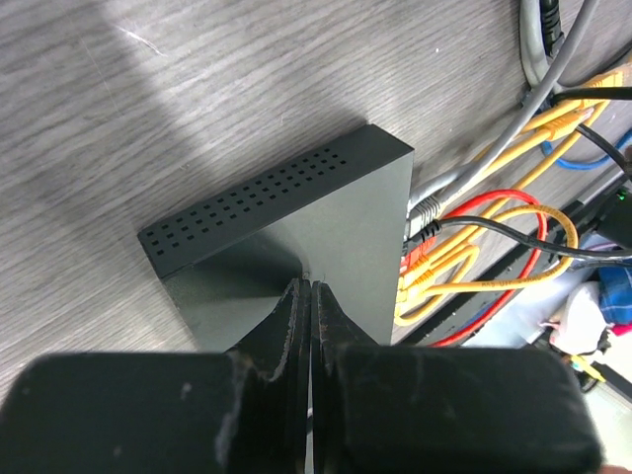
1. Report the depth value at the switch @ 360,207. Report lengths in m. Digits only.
0.145
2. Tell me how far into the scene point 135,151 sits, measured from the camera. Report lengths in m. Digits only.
0.109
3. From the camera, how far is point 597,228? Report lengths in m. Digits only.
0.493
